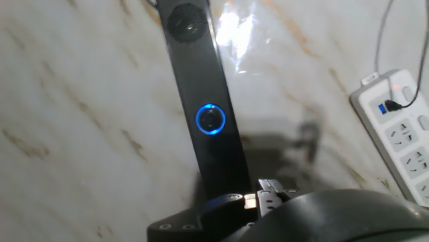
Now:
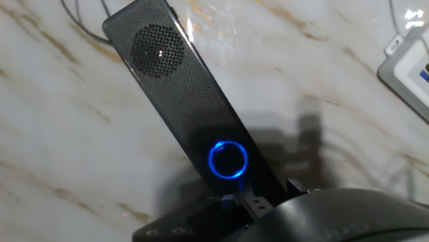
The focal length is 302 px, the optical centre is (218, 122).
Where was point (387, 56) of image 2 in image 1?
[362, 86]
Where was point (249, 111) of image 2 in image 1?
[242, 92]
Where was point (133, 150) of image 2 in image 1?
[147, 92]
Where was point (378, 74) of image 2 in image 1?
[350, 97]
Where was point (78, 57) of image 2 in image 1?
[131, 11]
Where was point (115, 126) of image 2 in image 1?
[141, 70]
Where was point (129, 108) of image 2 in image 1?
[154, 60]
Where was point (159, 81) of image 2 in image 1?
[180, 46]
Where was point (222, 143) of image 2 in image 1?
[209, 106]
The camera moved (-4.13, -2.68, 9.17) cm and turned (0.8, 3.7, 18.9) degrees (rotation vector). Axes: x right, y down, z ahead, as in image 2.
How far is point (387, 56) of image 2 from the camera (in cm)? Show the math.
Same point in image 1: (362, 86)
Lens distortion: small
With the camera's turn undone = (362, 86) rotated by (-0.8, -3.7, -18.9) degrees = (321, 51)
Parallax in x = 321 - 387 = -66 px
Pixels from centre = 321 - 218 = 103 px
Depth = (focal length * move right - pixels from centre * move ahead) / parallax = (302 * (-4.13) - 103 * 9.17) / (-66) = (-1247.26 - 944.51) / (-66) = -2191.77 / (-66) = 33.2 cm
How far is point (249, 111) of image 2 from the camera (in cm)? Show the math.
Same point in image 1: (242, 92)
Lens distortion: small
With the camera's turn undone = (242, 92) rotated by (-0.8, -3.7, -18.9) degrees = (213, 93)
Parallax in x = 213 - 249 = -36 px
Pixels from centre = 213 - 218 = -5 px
Depth = (focal length * move right - pixels from centre * move ahead) / parallax = (302 * (-4.13) - (-5) * 9.17) / (-36) = (-1247.26 - (-45.85)) / (-36) = -1201.41 / (-36) = 33.4 cm
